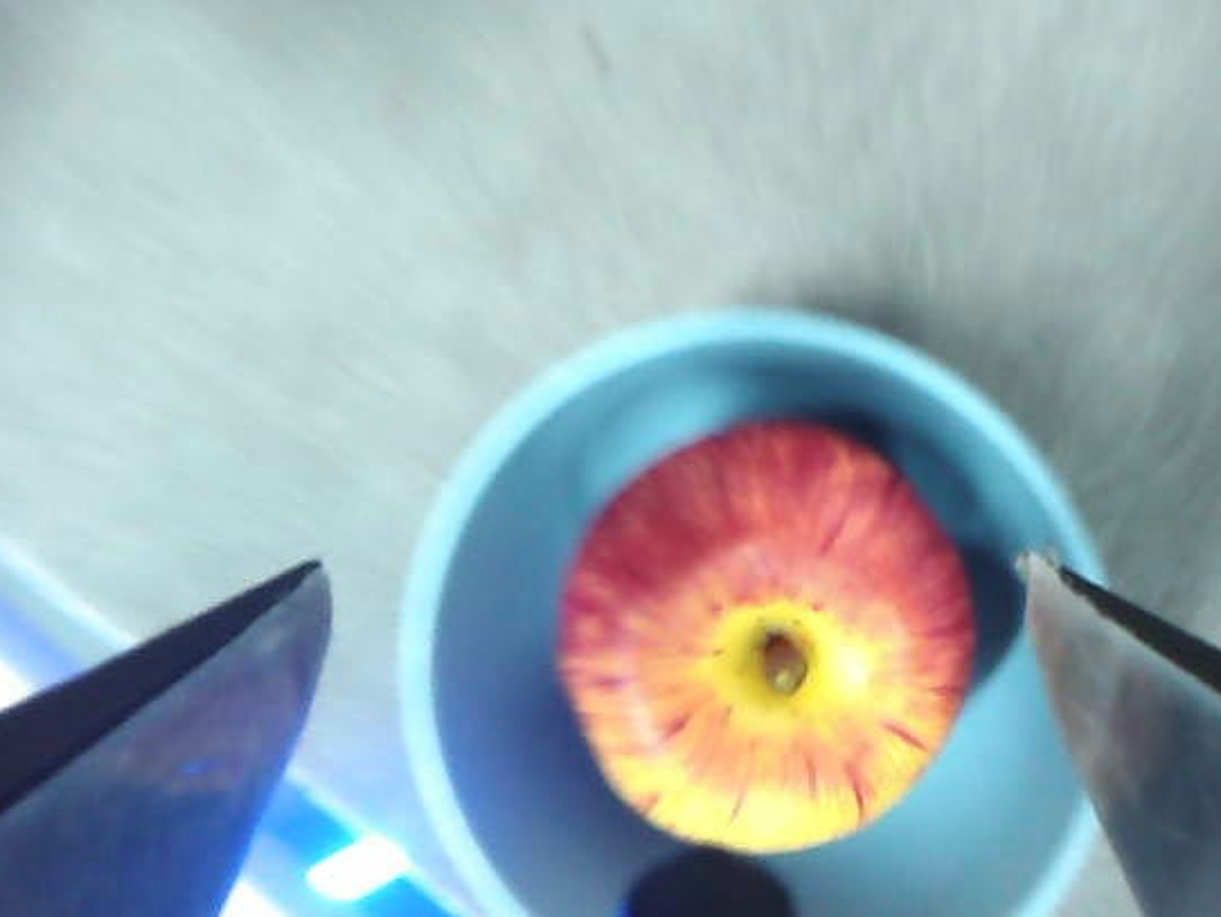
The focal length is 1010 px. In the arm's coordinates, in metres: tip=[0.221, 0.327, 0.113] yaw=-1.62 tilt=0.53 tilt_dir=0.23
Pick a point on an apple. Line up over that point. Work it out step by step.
Apple: pixel (769, 634)
Where the gripper would land: (738, 609)
Offset right in the image: about 0.004 m
Offset up in the image: about -0.004 m
Image right, in the arm's axes = (cos(yaw), sin(yaw)) = (cos(-1.62), sin(-1.62)) = (-0.049, -0.999)
Image up, in the arm's axes = (-sin(yaw), cos(yaw)) = (0.999, -0.049)
Move = offset right * image right + offset up * image up = 0.004 * (-0.049, -0.999) + (-0.004) * (0.999, -0.049) = (-0.004, -0.004) m
Target = tip + move = (0.221, 0.327) + (-0.004, -0.004) = (0.217, 0.323) m
Length of the move = sqrt((-0.004)^2 + (-0.004)^2) = 0.006 m
Lined up already (within 0.02 m)? 0.006 < 0.02, so yes
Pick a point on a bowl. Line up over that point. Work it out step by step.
Bowl: pixel (496, 620)
Where the gripper would land: (738, 609)
Offset right in the image: about -0.052 m
Offset up in the image: about -0.006 m
Image right, in the arm's axes = (cos(yaw), sin(yaw)) = (cos(-1.62), sin(-1.62)) = (-0.049, -0.999)
Image up, in the arm's axes = (-sin(yaw), cos(yaw)) = (0.999, -0.049)
Move = offset right * image right + offset up * image up = -0.052 * (-0.049, -0.999) + (-0.006) * (0.999, -0.049) = (-0.003, 0.052) m
Target = tip + move = (0.221, 0.327) + (-0.003, 0.052) = (0.218, 0.379) m
Length of the move = sqrt((-0.003)^2 + 0.052^2) = 0.052 m
Lined up already (within 0.02 m)? 0.052 >= 0.02, so no
